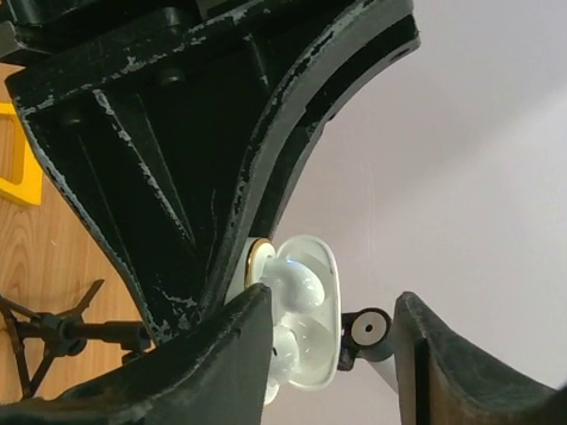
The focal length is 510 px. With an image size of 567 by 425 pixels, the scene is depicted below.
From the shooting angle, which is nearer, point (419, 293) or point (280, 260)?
point (280, 260)

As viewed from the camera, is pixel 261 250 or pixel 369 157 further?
pixel 369 157

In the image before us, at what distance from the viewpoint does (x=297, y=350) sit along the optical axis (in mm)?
175

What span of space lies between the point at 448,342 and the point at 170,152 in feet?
0.283

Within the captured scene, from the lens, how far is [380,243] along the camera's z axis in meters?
0.697

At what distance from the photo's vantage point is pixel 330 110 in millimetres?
163

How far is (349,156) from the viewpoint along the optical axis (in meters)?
0.747

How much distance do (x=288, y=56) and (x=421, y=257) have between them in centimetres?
58.3

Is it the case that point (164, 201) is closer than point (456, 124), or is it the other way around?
point (164, 201)

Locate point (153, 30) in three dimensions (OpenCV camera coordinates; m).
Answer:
(-0.029, -0.041, 0.121)

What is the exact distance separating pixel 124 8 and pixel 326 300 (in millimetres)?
101

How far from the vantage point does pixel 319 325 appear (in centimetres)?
17.1

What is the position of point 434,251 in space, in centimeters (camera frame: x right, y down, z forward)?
(20.2, 5.2, 66.1)

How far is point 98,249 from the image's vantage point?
595mm

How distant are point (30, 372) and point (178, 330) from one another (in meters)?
0.428

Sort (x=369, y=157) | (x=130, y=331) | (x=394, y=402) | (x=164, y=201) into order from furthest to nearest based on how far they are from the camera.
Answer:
1. (x=369, y=157)
2. (x=394, y=402)
3. (x=130, y=331)
4. (x=164, y=201)

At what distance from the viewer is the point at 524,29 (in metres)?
0.667

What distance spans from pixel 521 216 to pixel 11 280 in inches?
22.34

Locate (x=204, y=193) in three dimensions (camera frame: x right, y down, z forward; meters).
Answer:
(-0.020, -0.005, 0.140)

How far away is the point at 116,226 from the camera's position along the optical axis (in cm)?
14.9

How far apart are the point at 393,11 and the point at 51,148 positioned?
0.301 feet

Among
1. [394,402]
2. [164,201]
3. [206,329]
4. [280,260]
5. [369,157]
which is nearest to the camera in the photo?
[206,329]

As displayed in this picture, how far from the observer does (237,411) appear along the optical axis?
4.40 inches
